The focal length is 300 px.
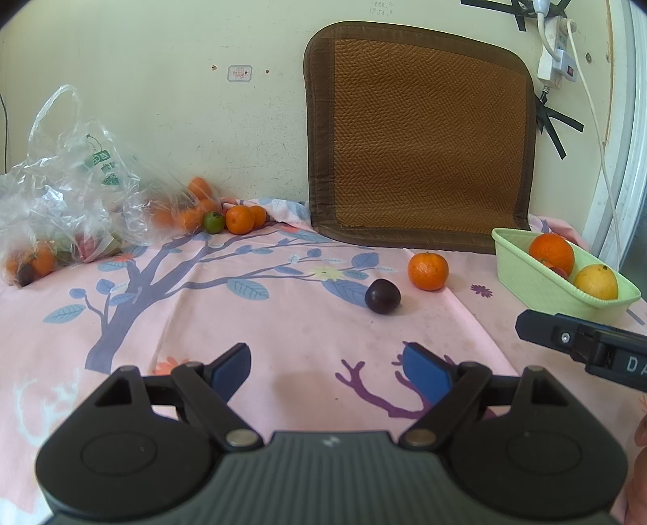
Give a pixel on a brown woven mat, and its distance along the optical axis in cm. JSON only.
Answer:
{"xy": [418, 137], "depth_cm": 39.3}

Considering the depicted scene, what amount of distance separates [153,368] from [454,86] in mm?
487

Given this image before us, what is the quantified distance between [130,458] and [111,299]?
224 mm

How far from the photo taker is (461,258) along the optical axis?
1.166ft

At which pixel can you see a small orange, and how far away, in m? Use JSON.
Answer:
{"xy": [427, 270], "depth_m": 0.266}

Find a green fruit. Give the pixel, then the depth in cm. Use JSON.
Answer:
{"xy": [212, 221], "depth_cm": 35.2}

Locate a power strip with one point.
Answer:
[549,66]

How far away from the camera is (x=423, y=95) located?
0.362 metres

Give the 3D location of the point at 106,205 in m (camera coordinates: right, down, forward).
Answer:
(-0.271, -0.087, 0.281)

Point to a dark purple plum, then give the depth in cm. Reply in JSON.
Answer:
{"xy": [382, 295], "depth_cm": 23.1}

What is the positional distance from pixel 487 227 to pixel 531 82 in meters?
0.287

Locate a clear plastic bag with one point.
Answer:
(68, 194)

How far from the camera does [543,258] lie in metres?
0.293

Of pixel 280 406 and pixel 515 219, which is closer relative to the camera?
pixel 280 406

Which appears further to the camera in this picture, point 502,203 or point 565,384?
point 502,203

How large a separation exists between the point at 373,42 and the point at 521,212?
0.382 meters

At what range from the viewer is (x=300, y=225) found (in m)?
0.400

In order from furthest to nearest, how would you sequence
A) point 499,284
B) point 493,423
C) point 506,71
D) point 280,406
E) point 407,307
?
point 506,71 → point 499,284 → point 407,307 → point 280,406 → point 493,423

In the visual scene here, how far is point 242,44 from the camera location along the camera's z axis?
0.312m

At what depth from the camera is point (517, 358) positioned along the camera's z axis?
0.198 meters

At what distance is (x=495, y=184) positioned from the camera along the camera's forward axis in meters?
0.429

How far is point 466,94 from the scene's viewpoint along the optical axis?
358mm

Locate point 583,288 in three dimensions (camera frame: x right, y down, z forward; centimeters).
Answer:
(28.1, 1.2, 24.7)
